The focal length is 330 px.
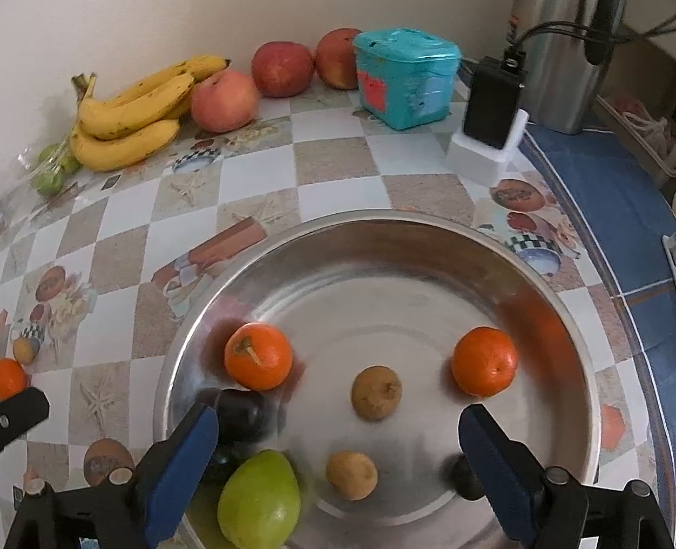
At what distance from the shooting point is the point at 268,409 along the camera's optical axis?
0.171 m

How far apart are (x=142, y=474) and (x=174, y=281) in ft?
0.592

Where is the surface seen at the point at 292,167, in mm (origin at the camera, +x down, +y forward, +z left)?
(-93, 272, 38)

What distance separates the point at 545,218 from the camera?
23.0 cm

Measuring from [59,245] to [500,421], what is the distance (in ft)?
1.390

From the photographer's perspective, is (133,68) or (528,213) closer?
(528,213)

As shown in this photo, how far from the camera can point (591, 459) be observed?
0.109 m

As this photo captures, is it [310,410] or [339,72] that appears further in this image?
[339,72]

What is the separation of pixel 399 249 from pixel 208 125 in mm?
242

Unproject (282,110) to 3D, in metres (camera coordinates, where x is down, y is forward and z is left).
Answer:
(-0.182, 0.331, 0.060)

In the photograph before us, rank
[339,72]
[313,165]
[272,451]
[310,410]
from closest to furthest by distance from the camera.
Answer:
1. [272,451]
2. [310,410]
3. [313,165]
4. [339,72]

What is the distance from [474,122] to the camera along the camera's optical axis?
0.225m

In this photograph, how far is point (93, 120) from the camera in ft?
0.903

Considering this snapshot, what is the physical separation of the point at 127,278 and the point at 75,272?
7.8cm

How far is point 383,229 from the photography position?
195 millimetres

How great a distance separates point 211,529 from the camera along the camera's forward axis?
0.118 meters

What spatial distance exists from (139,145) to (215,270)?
0.205 metres

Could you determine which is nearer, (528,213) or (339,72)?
(528,213)

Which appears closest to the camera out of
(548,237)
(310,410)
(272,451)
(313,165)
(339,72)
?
(272,451)

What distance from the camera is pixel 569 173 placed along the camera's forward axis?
10.24 inches

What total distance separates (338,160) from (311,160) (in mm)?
23

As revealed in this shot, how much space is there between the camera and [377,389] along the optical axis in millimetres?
150

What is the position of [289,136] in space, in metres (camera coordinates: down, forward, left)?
(-0.134, 0.298, 0.046)
